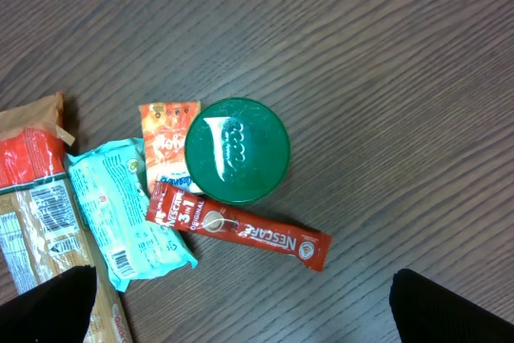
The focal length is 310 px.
Q1. Before approaching the green lid, how far must I move horizontally and vertically to be lined up, in m?
A1. left 0.005, then up 0.009

Q2. Advance the TCP 0.068m along its approach direction: would it remain short of the green lid? Reply YES or NO.
A2. YES

Q3. Side offset from my fingertips to the teal packet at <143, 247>, in m?
A3. left 0.087

Q4. Quick check: fingertips to the barcode at <119, 256>, along the approach axis, how far, in m?
A4. 0.135

Q5. On which side, left or right, of the fingers is the barcode at <119, 256>?
A5. left

